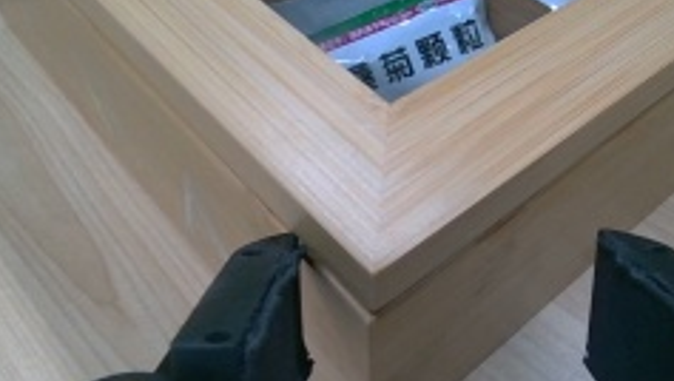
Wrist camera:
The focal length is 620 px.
Depth-wise, of the spot at pixel column 575, row 226 and the spot at pixel column 666, row 27, the nearer is the spot at pixel column 666, row 27.
Depth-wise, of the spot at pixel column 72, row 348 and the spot at pixel column 81, row 100, the nearer is the spot at pixel column 72, row 348.
Depth-wise, of the spot at pixel column 186, row 44 and the spot at pixel column 61, row 254, the nearer is the spot at pixel column 186, row 44.
The distance from the spot at pixel column 575, row 226 to the spot at pixel column 186, row 44 is 0.089 meters.
The z-distance from the camera to the spot at pixel column 24, row 268 is 0.194 meters.
